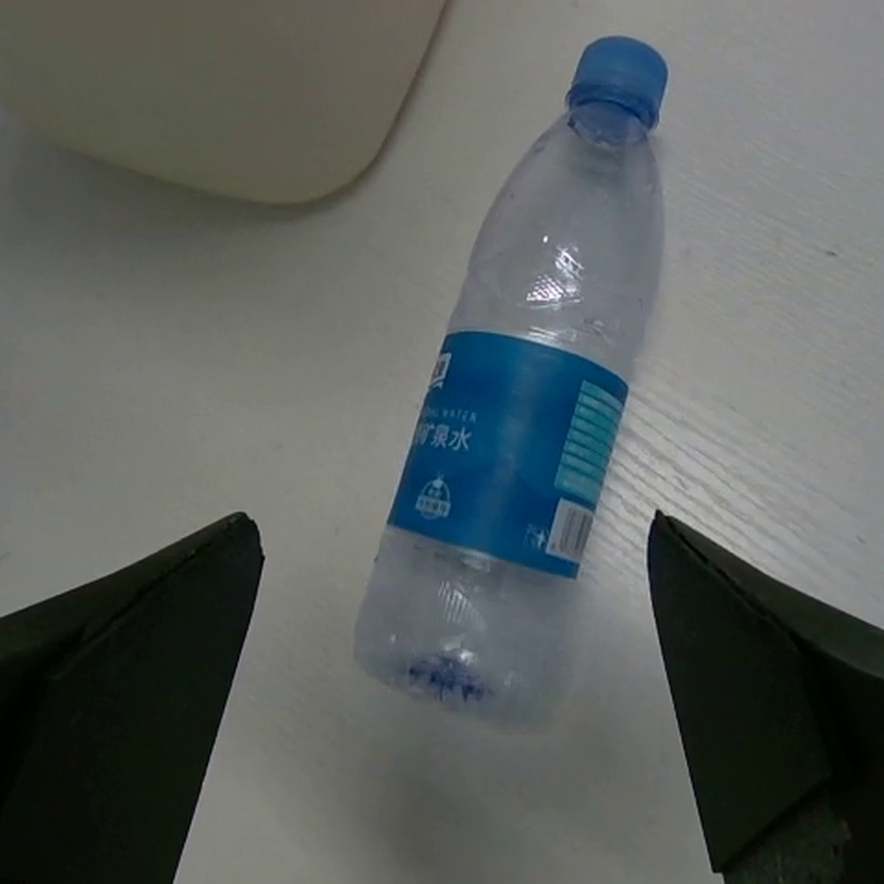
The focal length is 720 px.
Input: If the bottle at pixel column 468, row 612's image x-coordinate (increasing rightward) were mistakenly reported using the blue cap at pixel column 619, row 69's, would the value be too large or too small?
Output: too large
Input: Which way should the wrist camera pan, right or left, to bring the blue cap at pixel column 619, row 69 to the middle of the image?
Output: right
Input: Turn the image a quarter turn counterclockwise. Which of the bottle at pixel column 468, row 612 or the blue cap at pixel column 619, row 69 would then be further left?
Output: the blue cap
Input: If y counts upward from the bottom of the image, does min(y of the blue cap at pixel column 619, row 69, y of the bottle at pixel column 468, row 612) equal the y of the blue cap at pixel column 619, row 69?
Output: no
